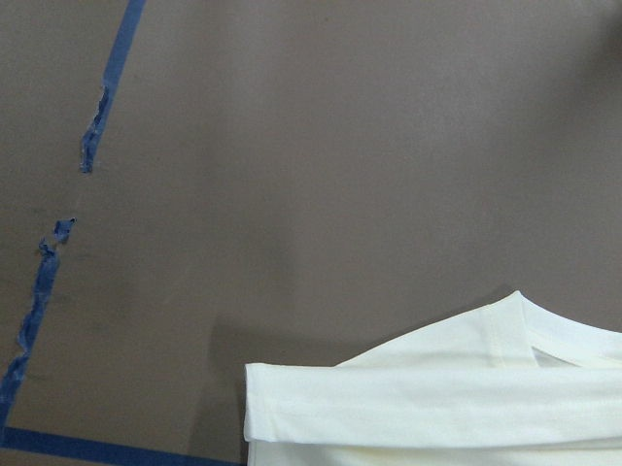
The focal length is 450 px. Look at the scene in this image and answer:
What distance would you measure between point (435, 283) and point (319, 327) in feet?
0.252

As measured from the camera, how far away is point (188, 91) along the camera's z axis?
279 mm

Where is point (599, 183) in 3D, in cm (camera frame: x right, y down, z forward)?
(19.8, -3.6, 31.0)

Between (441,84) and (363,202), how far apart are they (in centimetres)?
10.3

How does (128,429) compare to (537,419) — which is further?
(537,419)

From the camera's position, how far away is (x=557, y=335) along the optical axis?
28.0cm

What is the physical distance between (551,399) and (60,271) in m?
0.289

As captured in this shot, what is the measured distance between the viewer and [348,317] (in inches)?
10.36

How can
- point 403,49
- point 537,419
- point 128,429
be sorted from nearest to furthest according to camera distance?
point 128,429, point 537,419, point 403,49

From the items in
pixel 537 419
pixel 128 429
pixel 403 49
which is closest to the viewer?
pixel 128 429

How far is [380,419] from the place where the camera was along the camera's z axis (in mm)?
248

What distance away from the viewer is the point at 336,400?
24.9cm

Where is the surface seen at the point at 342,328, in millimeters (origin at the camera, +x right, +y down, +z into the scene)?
(18, 54, 261)

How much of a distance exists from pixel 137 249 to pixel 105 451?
105 mm

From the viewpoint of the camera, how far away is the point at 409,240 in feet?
0.917

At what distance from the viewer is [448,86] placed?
309 mm

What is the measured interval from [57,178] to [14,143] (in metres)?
0.033

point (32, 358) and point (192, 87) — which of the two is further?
point (192, 87)

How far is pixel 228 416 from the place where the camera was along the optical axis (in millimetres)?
241

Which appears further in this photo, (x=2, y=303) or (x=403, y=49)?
(x=403, y=49)

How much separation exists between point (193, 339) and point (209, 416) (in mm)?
41

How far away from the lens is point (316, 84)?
0.294m

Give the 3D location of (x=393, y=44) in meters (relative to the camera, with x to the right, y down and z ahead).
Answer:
(0.056, -0.131, 0.310)
